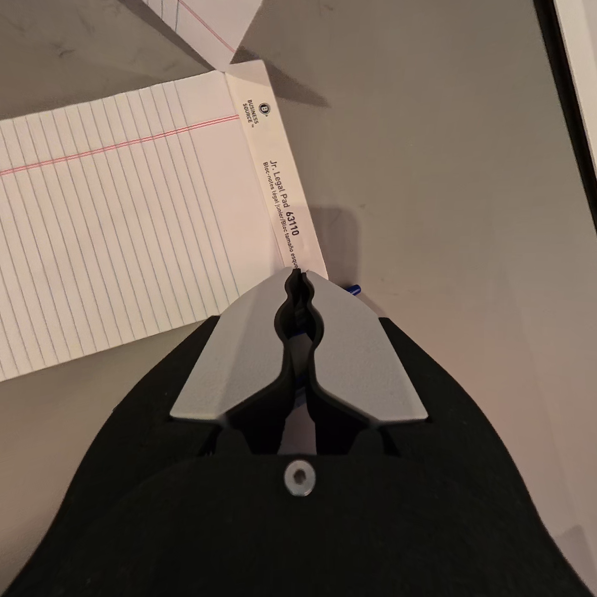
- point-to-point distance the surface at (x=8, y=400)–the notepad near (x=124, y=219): 0.11 metres
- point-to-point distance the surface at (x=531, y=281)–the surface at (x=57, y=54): 0.30 metres
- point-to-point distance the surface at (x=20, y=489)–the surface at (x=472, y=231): 0.29 metres
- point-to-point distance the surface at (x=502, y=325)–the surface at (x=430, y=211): 0.08 metres
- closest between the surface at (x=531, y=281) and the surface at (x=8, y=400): the surface at (x=8, y=400)
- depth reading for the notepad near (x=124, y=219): 0.14 metres
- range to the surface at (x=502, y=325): 0.16 metres
